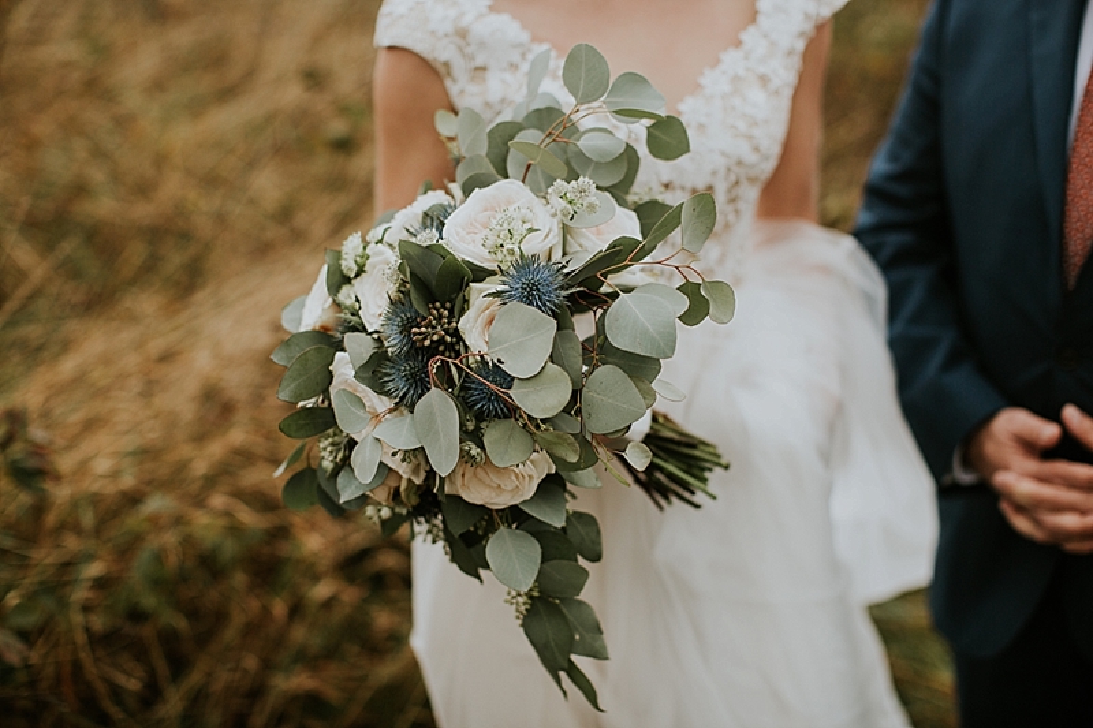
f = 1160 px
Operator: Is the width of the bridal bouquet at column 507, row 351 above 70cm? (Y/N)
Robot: N
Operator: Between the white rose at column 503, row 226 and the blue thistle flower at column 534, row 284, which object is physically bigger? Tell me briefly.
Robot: It'd be the white rose.
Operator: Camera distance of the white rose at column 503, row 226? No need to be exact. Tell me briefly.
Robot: Around 78cm.
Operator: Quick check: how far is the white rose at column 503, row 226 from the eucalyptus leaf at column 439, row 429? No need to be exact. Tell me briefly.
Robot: Close to 14cm.
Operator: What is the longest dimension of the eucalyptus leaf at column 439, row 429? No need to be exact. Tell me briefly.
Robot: I'd put the eucalyptus leaf at column 439, row 429 at 6cm.
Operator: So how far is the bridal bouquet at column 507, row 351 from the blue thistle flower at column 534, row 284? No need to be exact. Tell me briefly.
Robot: Somewhere around 5cm.
